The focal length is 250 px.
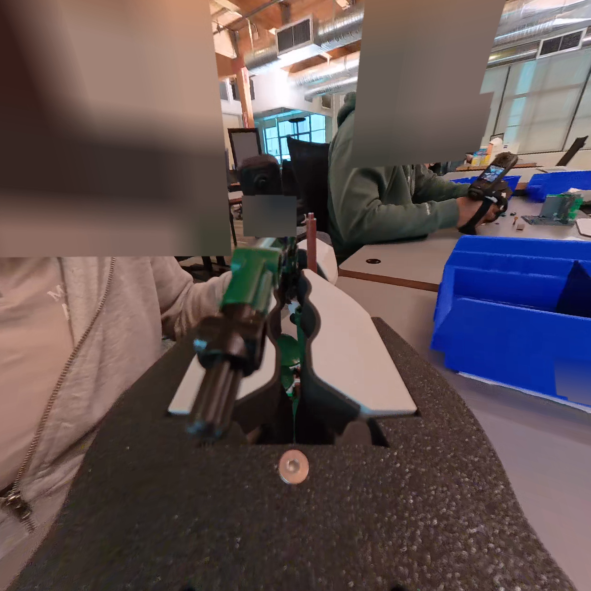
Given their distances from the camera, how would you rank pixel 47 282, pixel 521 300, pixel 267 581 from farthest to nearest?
pixel 521 300, pixel 47 282, pixel 267 581

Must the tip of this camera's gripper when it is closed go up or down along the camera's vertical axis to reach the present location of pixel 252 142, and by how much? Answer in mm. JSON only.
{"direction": "up", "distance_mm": 1067}

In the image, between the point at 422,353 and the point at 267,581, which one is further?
the point at 422,353

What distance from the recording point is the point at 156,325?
33.8 centimetres

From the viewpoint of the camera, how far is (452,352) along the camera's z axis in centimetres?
27.5

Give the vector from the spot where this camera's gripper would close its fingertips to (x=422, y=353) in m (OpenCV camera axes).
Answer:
(0.167, 0.086, 0.179)

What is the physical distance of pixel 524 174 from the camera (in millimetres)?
1599

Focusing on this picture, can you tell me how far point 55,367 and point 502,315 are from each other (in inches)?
16.09

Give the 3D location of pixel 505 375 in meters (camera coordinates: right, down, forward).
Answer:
(0.221, 0.085, 0.261)

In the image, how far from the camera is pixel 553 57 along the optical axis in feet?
15.34

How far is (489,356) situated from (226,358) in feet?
0.97

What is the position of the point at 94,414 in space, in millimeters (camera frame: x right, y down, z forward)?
(-197, 117, 242)

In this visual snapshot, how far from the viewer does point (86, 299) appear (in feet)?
0.84

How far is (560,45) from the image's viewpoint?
14.342 ft

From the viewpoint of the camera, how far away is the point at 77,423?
0.755 feet

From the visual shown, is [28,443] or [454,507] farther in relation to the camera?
[28,443]

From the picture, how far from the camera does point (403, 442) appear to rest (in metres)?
0.06

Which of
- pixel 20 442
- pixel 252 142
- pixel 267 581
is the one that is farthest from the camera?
pixel 252 142

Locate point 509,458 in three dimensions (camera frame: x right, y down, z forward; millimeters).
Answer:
(178, 135, 206)

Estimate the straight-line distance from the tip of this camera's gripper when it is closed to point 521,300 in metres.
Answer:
0.42

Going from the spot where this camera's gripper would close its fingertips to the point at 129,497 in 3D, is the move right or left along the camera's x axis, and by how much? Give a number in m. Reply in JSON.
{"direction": "left", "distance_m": 0.029}

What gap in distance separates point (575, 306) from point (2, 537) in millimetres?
618

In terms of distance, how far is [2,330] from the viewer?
0.20 m

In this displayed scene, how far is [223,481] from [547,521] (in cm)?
25.4

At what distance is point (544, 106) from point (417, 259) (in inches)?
292.15

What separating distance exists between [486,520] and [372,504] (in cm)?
1.9

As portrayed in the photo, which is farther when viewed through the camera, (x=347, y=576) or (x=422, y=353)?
(x=422, y=353)
